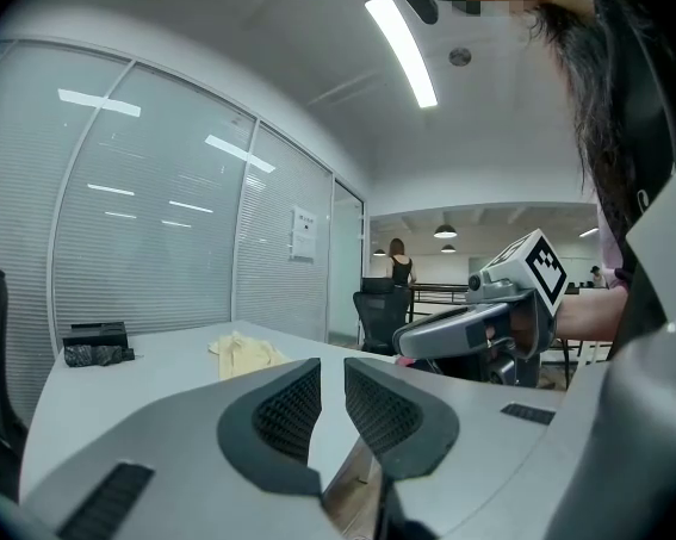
Quick one: depth of the spot at x=291, y=253? A rough figure will do.
Answer: 5 ft
How long would a straight line from the spot at x=417, y=182 to the spot at x=227, y=120 be? A rough figure will do.
Answer: 8 ft
At what distance from the camera does the spot at x=417, y=182 appear? A rough figure will do.
Answer: 8 ft
What's the difference between how far the spot at x=255, y=300 is and how far the spot at x=194, y=342 is from the camera? A rough figure will do.
Answer: 2 ft
What's the camera's distance to the spot at x=227, y=120? A rough figure will do.
Answer: 3 ft
What's the z-distance of the spot at x=255, y=231 from the camera? A rough figure will do.
Answer: 4 ft
Give the 3D distance separating the spot at x=242, y=175 and the spot at x=255, y=300. A rough figure will do.
Answer: 3 ft
